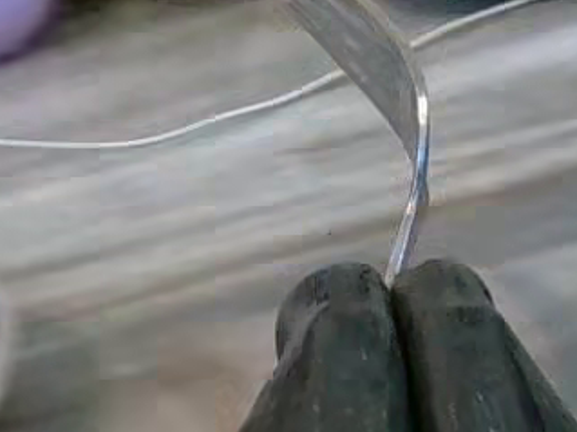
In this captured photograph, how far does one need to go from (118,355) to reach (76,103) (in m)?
0.243

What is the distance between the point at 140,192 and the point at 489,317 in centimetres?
21.9

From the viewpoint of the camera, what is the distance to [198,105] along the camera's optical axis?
1.167 ft

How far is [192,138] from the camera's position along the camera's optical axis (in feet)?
1.049

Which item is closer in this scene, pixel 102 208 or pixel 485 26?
pixel 102 208

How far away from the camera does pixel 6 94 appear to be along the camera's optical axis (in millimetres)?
451

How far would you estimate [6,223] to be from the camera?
11.23 inches

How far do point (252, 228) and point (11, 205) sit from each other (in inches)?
4.65

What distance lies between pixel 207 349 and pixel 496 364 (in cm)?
12.3

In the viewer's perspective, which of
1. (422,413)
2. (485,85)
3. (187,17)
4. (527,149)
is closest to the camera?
(422,413)

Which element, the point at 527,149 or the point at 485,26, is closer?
the point at 527,149

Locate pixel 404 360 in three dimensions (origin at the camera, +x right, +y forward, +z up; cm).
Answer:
(1.2, 7.6, -1.5)

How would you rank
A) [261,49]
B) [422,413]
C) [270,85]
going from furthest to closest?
1. [261,49]
2. [270,85]
3. [422,413]

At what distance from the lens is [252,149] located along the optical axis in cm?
29.5

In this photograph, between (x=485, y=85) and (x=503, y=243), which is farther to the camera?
(x=485, y=85)

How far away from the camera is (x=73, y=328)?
206 millimetres

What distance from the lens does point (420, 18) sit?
1.309ft

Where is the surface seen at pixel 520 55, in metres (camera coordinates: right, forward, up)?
(0.101, 0.322, 0.070)

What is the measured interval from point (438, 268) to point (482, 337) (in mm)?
22

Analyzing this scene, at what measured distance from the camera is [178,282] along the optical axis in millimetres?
216

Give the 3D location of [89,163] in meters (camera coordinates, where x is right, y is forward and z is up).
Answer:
(-0.084, 0.321, 0.022)

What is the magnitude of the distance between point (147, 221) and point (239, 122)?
0.083 meters

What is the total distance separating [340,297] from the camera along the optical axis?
0.273 ft
